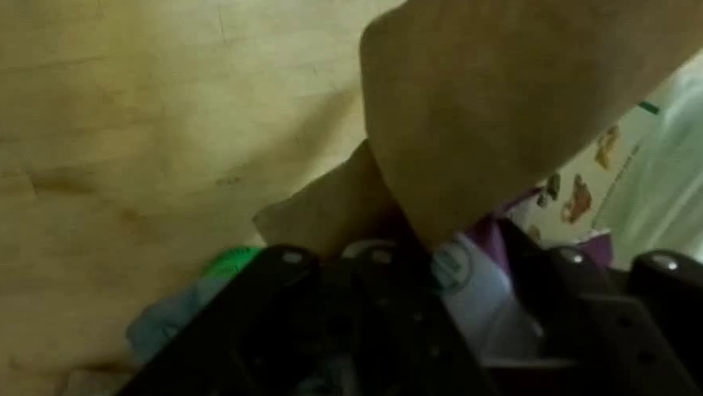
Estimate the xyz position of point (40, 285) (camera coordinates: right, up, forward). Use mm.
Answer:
(-233, -65, 437)

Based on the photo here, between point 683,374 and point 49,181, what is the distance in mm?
407

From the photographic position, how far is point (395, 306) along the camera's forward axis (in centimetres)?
10.3

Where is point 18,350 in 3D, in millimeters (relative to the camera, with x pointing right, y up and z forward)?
(-261, -119, 460)

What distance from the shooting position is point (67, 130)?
15.22 inches

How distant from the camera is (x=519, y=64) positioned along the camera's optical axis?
0.114m

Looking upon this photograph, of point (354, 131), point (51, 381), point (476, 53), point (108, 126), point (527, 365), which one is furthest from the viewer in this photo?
point (51, 381)

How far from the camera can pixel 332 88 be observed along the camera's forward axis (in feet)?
1.341

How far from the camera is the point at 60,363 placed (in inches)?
18.63

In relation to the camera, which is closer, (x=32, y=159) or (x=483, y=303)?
(x=483, y=303)

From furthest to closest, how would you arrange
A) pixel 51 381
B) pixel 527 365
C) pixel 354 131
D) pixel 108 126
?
pixel 51 381, pixel 354 131, pixel 108 126, pixel 527 365

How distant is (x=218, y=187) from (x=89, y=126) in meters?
0.097

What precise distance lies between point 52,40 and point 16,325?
0.746ft

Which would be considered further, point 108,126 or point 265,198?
point 265,198

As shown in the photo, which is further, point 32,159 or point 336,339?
point 32,159

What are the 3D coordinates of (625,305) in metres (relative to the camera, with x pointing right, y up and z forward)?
(0.048, -0.019, 0.104)

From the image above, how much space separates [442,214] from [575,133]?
34mm

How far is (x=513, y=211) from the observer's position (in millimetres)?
154

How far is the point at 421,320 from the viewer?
9.9cm

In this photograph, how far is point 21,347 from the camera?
45.9cm

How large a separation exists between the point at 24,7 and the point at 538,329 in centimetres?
35.5

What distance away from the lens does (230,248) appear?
45.1 cm

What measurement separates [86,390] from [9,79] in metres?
0.238
